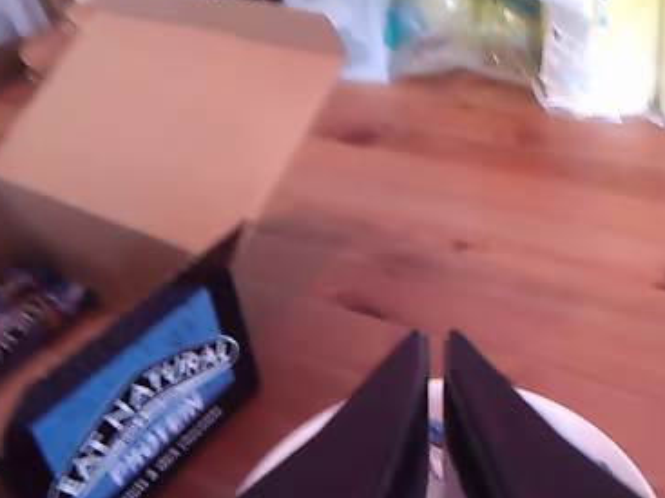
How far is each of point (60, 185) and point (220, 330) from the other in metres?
0.165

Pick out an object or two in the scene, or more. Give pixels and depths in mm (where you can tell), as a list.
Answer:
- plate (609, 462)
- carton box (140, 127): 529 mm

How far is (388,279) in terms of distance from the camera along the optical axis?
55.7cm

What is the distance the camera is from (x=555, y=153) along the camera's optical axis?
653mm

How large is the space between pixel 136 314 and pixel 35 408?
5.6 cm

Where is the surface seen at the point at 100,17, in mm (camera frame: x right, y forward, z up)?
(-164, 594, 165)

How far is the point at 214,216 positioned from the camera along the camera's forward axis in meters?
0.469

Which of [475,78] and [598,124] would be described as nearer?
[598,124]

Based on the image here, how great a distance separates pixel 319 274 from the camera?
57.5 cm

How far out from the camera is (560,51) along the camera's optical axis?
66.6 cm

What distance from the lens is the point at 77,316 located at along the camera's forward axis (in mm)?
568

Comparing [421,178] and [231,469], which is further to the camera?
[421,178]

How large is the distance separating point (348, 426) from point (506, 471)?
2.1 cm

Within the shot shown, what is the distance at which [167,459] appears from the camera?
445 millimetres

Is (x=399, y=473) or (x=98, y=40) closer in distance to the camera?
(x=399, y=473)

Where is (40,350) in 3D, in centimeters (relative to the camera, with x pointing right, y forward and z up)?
(-18.3, 55.2, -6.3)

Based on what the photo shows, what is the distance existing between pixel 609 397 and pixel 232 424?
20.9 cm

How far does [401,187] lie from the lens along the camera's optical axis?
2.132 feet
